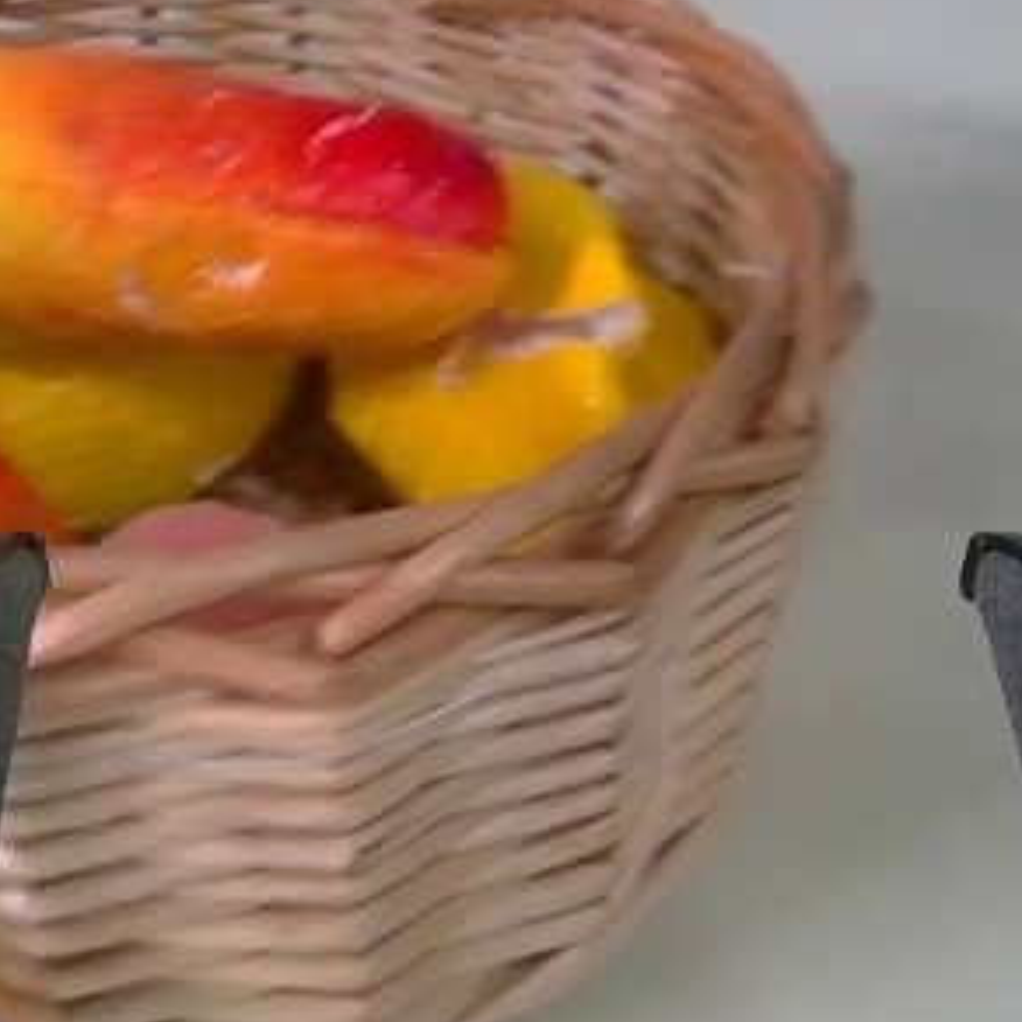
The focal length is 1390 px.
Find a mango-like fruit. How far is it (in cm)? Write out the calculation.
Pixel: (75, 194)
Edges: (153, 339), (180, 64)
Size in pixels = √((180 − 153)² + (339 − 64)²) = 276 px
Real size ≈ 4.4 cm
Distance = focal length × real size / size in pixels = 1390 × 4.4 / 276 = 22.2 cm
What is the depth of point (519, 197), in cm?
23.7
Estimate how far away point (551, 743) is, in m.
0.163
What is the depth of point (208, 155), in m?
0.212
